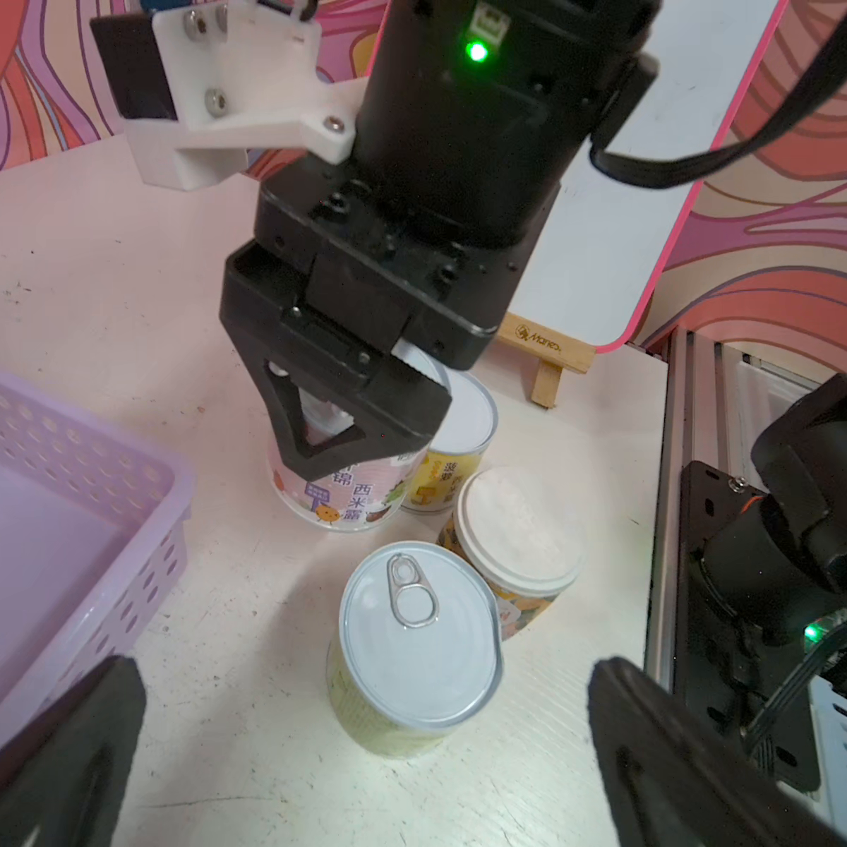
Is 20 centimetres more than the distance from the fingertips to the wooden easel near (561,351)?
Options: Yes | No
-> No
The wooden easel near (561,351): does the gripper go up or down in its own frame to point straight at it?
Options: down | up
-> down
